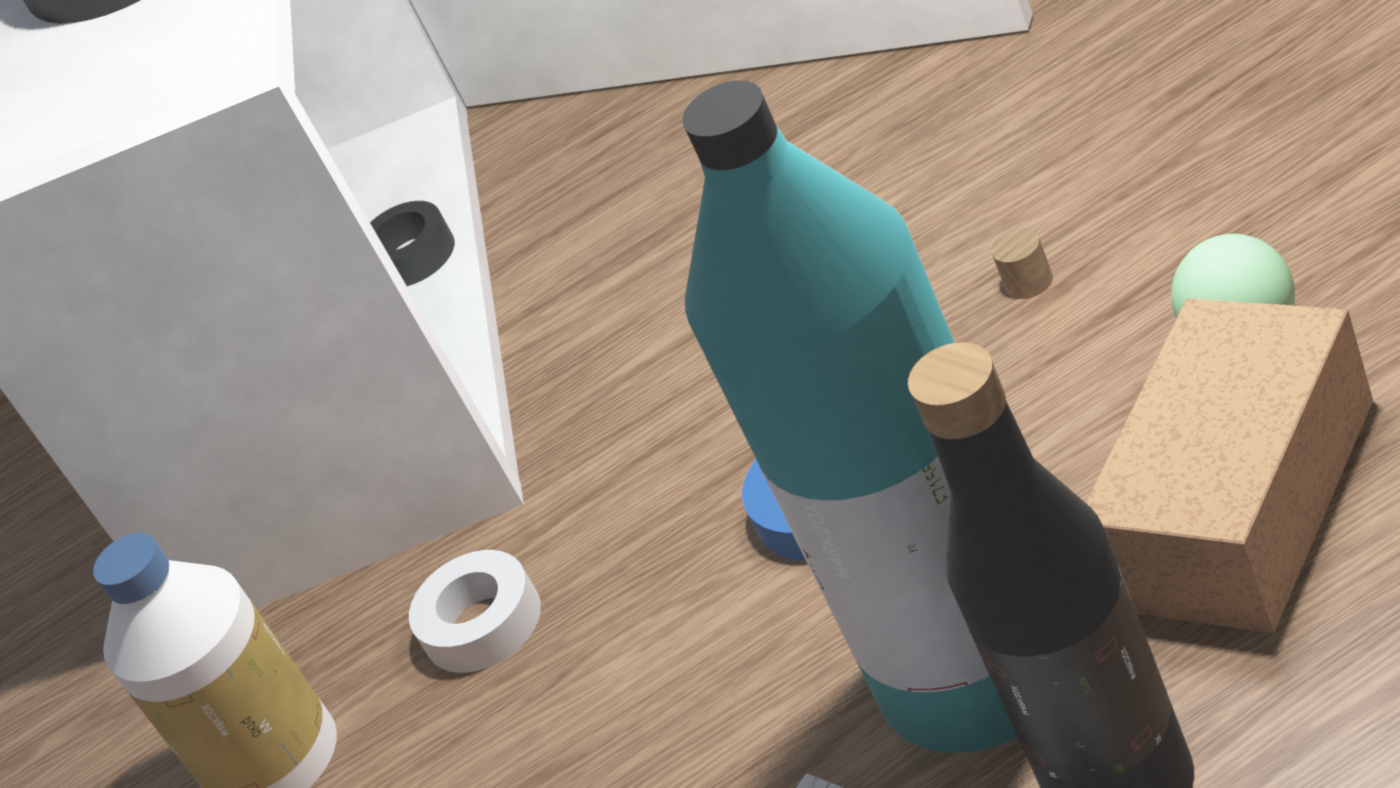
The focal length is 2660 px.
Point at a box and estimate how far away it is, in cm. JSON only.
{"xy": [1232, 459], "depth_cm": 108.1}
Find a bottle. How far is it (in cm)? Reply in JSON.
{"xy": [210, 671], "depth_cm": 116.4}
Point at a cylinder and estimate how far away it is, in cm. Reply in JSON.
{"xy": [1022, 263], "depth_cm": 127.0}
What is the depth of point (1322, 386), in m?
1.103
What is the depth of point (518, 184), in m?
1.513
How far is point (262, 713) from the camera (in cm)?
119.0
